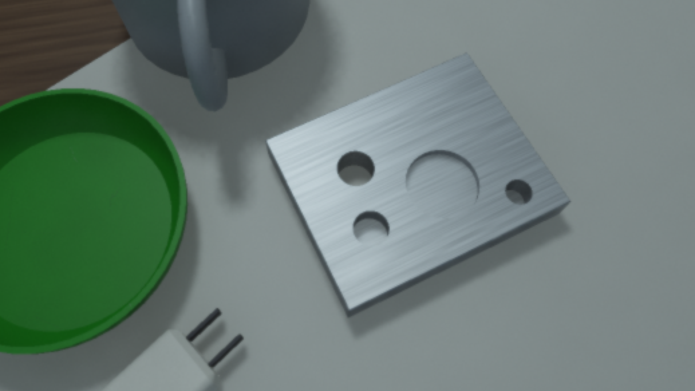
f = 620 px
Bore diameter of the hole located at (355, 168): 1.5 cm
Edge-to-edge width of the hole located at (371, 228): 1.4 cm
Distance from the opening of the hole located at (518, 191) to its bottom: 1.2 cm
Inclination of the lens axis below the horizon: 70 deg
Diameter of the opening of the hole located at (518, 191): 1.0 cm
